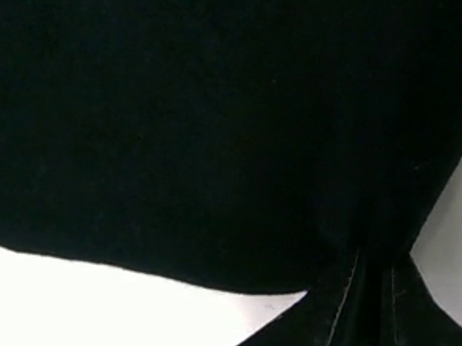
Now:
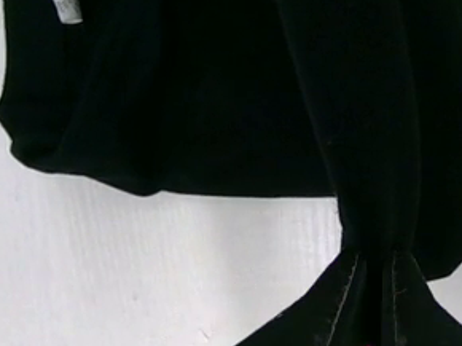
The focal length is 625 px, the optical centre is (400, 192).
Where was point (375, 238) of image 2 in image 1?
moved
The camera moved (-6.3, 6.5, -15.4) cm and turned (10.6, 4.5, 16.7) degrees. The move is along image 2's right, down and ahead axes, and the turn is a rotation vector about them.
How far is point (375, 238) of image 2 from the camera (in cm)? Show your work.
Match in image 1: it moved, so can't triangulate
Estimated depth ~ 14.0 cm
